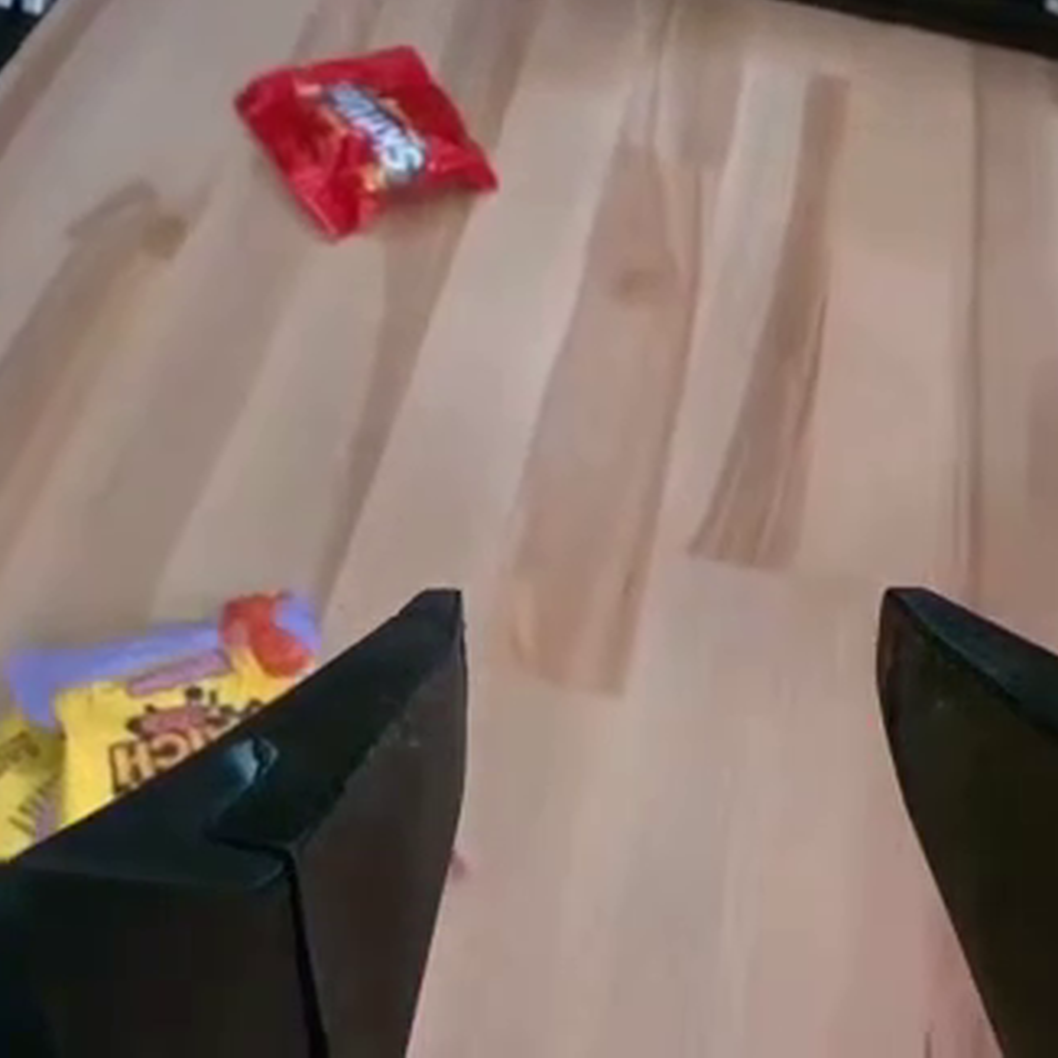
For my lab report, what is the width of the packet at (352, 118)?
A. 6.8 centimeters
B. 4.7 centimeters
A
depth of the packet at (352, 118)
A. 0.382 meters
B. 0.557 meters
A
